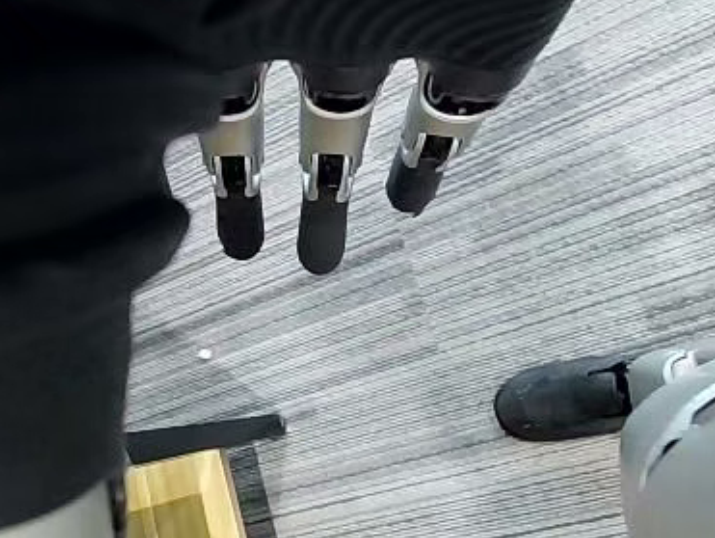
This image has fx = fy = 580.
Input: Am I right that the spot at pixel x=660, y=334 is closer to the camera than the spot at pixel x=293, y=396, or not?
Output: yes
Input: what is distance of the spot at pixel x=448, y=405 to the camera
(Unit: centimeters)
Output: 56.3 centimetres
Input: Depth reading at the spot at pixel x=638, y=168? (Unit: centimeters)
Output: 54.2 centimetres
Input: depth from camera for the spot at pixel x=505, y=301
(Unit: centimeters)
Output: 56.0 centimetres
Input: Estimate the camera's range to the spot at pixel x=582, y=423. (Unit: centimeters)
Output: 51.3 centimetres
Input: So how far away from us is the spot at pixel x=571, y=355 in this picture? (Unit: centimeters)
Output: 54.0 centimetres
